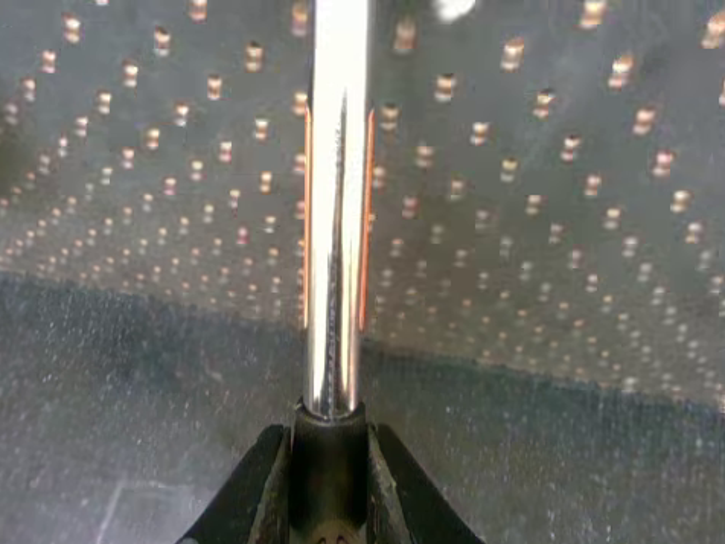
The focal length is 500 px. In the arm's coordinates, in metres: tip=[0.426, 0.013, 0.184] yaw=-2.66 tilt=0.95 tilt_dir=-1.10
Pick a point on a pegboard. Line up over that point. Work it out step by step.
Pegboard: at (573, 198)
Where the gripper would land: (327, 432)
Offset right in the image ~ 0.077 m
Offset up in the image ~ 0.078 m
Image right, in the arm's axes = (cos(yaw), sin(yaw)) = (cos(-2.66), sin(-2.66)) = (-0.886, -0.463)
Image up, in the arm's axes = (-sin(yaw), cos(yaw)) = (0.463, -0.886)
Move = offset right * image right + offset up * image up = 0.077 * (-0.886, -0.463) + 0.078 * (0.463, -0.886) = (-0.032, -0.105) m
New position = tip + move = (0.426, 0.013) + (-0.032, -0.105) = (0.394, -0.092) m
Distance to move = sqrt((-0.032)**2 + (-0.105)**2) = 0.110 m
Already lined up (within 0.02 m)? 0.110 >= 0.02, so no
